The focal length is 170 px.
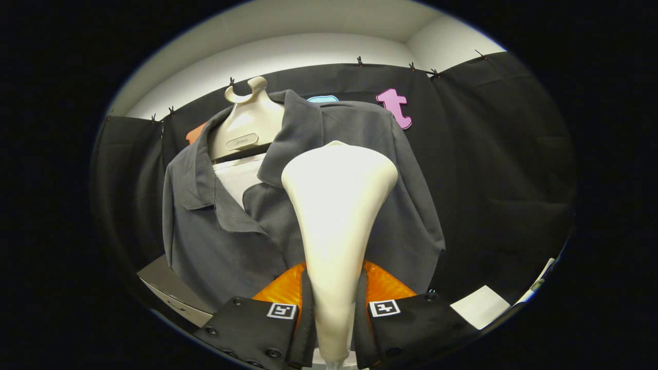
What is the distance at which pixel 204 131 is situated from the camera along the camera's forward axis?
173 mm

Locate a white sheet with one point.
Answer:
[481,306]

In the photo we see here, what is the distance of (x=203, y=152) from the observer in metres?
0.17

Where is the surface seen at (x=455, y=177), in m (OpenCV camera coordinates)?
(0.777, -0.068, 0.842)

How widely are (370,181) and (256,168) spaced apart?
134 millimetres

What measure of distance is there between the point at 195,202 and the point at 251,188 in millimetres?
95

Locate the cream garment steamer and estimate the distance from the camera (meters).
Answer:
(337, 206), 0.100 meters

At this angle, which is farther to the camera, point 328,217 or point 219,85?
point 219,85

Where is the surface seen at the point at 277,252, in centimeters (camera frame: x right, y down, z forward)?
(-6.4, 8.6, 16.8)

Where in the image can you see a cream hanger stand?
(247,124)

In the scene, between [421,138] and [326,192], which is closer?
[326,192]

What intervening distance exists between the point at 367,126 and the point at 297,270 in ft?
0.59

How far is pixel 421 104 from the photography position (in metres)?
0.78

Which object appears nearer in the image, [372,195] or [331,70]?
[372,195]

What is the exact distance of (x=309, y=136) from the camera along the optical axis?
171 mm

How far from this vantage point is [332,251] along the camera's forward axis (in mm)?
94

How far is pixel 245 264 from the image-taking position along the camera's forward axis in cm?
16.7

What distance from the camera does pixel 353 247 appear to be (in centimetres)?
9.6

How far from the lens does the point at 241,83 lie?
680 mm

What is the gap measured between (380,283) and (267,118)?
234 mm

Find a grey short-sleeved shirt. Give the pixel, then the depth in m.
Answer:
[226, 241], 0.167 m
